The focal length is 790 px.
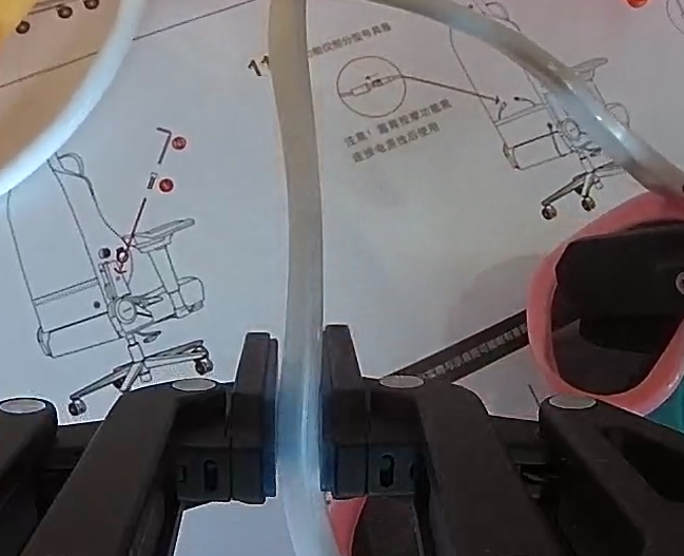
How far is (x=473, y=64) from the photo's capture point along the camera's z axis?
0.799 feet

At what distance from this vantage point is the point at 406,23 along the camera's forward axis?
24.4cm

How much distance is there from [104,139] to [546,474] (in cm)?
17.2

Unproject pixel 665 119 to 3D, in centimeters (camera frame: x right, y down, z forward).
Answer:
(11.1, -5.1, 24.9)

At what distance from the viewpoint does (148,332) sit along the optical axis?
20.9 centimetres

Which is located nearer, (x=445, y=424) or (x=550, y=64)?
(x=445, y=424)

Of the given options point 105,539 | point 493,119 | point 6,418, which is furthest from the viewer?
point 493,119

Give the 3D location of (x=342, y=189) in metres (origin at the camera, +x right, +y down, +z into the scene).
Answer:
(0.000, -0.025, 0.227)

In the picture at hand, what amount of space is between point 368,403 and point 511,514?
3.6cm

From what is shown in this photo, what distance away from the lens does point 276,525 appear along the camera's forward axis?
200 millimetres

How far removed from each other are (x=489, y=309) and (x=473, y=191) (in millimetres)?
36

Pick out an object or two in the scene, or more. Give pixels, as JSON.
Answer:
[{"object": "pale translucent tube", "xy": [294, 184]}]

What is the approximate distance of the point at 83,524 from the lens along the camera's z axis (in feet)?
0.23

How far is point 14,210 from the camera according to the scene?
211 millimetres

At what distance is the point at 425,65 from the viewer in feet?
0.79

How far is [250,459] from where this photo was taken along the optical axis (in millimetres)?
105

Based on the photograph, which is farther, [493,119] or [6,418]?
[493,119]

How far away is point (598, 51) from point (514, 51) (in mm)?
35
